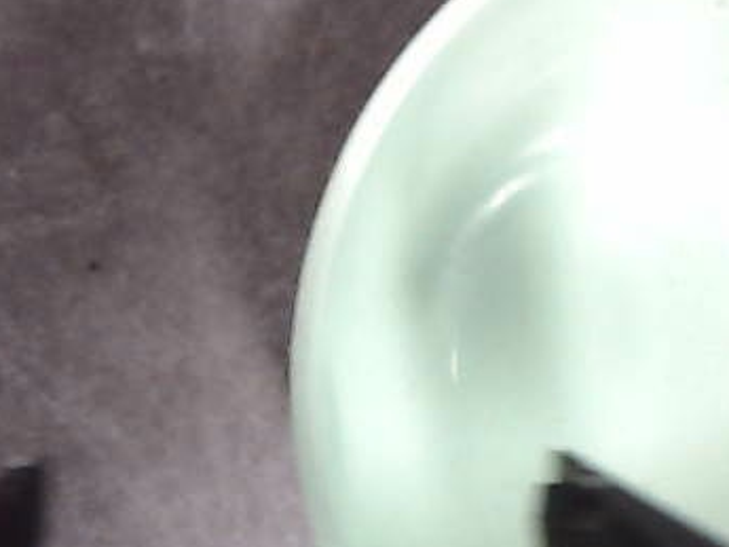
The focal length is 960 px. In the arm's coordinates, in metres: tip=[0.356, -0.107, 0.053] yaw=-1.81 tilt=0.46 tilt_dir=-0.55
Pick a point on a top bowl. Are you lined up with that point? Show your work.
Top bowl: at (634, 227)
Going straight down, the gripper lands at: (295, 486)
Gap right in the image ≈ 0.070 m
Gap up in the image ≈ 0.043 m
Image right, in the arm's axes = (cos(yaw), sin(yaw)) = (cos(-1.81), sin(-1.81)) = (-0.237, -0.972)
Image up, in the arm's axes = (-sin(yaw), cos(yaw)) = (0.972, -0.237)
Move = gap right * image right + gap up * image up = 0.070 * (-0.237, -0.972) + 0.043 * (0.972, -0.237) = (0.025, -0.078) m
Target = tip + move = (0.356, -0.107) + (0.025, -0.078) = (0.381, -0.185) m
Distance to move = sqrt(0.025^2 + (-0.078)^2) = 0.082 m
Lined up (within 0.02 m)? 0.082 >= 0.02, so no
